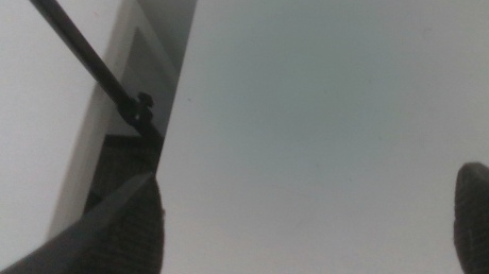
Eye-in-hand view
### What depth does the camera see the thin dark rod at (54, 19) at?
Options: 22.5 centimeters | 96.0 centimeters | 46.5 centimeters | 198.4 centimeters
46.5 centimeters

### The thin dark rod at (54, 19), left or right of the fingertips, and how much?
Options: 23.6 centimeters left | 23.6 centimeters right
23.6 centimeters left

